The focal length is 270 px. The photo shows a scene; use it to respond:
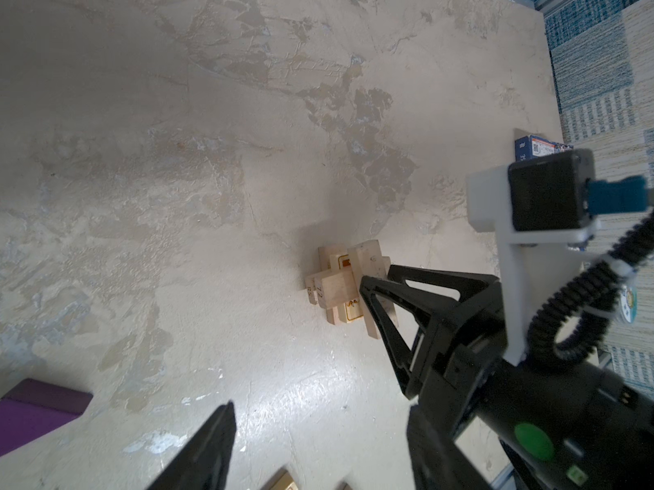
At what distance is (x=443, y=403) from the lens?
140 mm

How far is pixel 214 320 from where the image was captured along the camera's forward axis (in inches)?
9.39

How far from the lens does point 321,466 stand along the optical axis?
282mm

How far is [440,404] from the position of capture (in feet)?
0.463

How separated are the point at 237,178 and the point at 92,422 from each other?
0.204 metres

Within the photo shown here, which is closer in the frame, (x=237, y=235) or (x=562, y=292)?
(x=562, y=292)

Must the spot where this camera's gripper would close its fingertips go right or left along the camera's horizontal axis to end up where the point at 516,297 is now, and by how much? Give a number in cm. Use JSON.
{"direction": "right", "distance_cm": 9.3}

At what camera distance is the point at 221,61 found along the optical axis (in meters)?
0.250

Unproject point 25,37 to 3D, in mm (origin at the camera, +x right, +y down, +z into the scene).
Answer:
(-214, -138, 185)

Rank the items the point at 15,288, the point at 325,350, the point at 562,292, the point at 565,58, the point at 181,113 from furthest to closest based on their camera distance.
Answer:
1. the point at 565,58
2. the point at 325,350
3. the point at 181,113
4. the point at 15,288
5. the point at 562,292

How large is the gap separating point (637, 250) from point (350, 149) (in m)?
0.251

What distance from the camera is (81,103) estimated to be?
7.84 inches

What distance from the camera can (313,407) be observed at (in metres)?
0.280

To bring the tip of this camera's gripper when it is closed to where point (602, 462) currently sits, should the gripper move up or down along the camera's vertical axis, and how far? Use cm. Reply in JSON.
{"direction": "down", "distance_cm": 3.4}

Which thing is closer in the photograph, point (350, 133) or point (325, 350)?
point (325, 350)

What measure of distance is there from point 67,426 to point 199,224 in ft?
0.520

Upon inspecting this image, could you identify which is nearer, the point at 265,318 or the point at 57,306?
the point at 57,306

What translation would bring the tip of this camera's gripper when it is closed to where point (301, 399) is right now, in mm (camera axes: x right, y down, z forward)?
(-23, 94, 179)

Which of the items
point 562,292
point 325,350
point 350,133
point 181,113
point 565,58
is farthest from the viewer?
point 565,58

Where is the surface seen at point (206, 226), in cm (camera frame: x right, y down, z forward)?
(-10.6, -1.5, 23.8)

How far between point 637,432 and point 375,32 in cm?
40.0

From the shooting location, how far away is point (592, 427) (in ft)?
0.395

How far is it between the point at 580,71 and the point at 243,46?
70.5 cm

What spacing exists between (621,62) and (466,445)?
70.5 centimetres

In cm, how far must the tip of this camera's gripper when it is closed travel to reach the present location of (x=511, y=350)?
10.0

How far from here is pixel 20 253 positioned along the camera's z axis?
0.595ft

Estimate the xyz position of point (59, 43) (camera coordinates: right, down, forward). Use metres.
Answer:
(-0.198, -0.140, 0.194)
